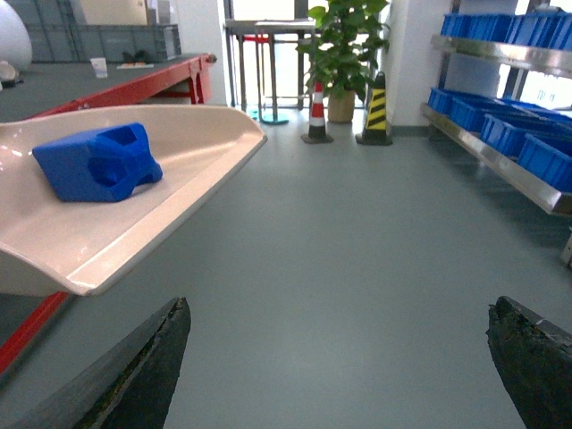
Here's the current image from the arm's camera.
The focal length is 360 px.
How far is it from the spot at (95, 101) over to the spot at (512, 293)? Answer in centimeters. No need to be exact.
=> 201 centimeters.
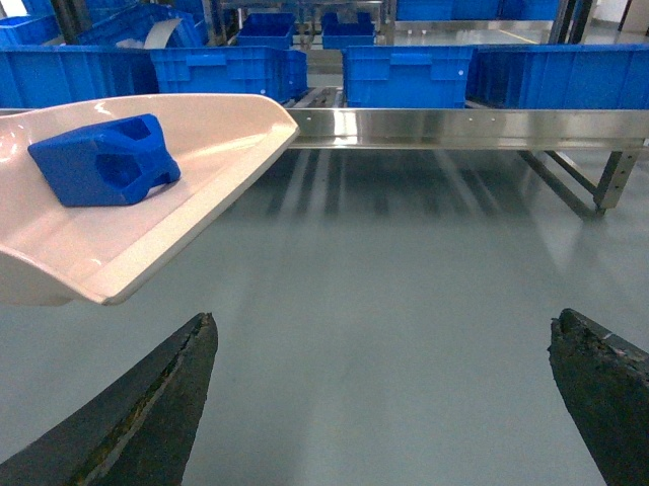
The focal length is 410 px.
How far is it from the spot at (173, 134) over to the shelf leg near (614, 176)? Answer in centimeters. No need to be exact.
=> 115 centimeters.
